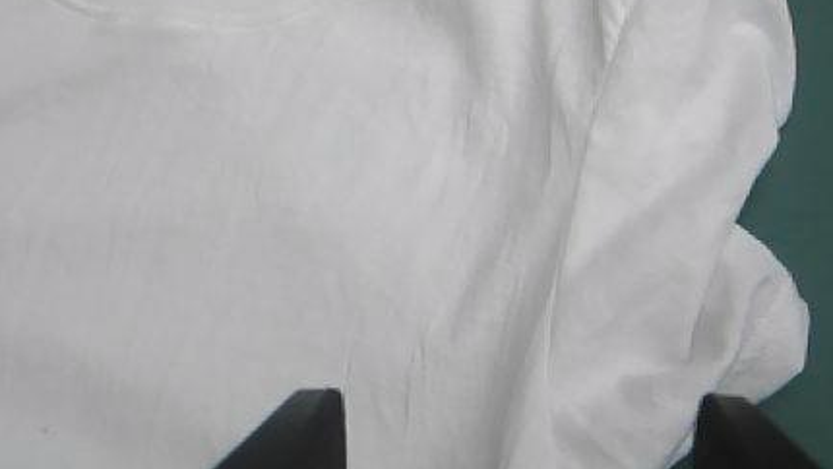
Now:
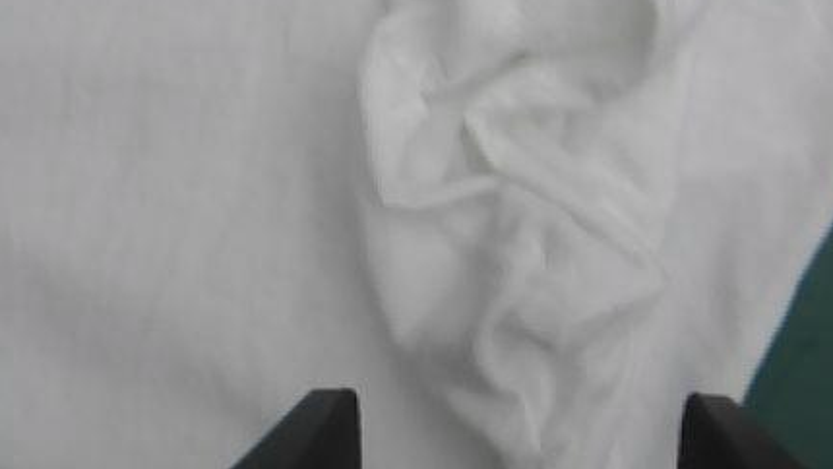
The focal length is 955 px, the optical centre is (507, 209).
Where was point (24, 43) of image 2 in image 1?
[85, 211]
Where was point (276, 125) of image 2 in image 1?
[251, 253]
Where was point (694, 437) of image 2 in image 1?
on the gripper
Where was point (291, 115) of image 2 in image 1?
[262, 246]
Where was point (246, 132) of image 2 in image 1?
[231, 260]
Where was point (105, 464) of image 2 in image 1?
out of view
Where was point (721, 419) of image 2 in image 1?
on the gripper
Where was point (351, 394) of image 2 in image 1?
on the gripper
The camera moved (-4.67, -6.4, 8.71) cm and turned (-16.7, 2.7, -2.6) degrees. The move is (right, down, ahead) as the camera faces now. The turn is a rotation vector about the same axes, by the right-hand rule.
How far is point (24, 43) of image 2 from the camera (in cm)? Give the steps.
Same point in image 1: (85, 211)
Lens distortion: small
With the camera's turn undone = (85, 211) rotated by (16.7, -2.7, 2.6) degrees = (15, -101)
Shift in y = -101 − 43 = -144 px
Pixels from centre = -101 − 209 = -310 px
Depth = (focal length × move down − pixels from centre × move ahead) / shift = (955 × (-6.4) − (-310) × 8.71) / (-144) = (-6112 − (-2700.1)) / (-144) = -3411.9 / (-144) = 23.7 cm
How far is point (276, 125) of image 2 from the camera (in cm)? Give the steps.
Same point in image 1: (251, 253)
Lens distortion: small
With the camera's turn undone = (251, 253) rotated by (16.7, -2.7, 2.6) degrees = (198, -45)
Shift in y = -45 − 125 = -170 px
Pixels from centre = -45 − 209 = -254 px
Depth = (focal length × move down − pixels from centre × move ahead) / shift = (955 × (-6.4) − (-254) × 8.71) / (-170) = (-6112 − (-2212.34)) / (-170) = -3899.66 / (-170) = 22.9 cm
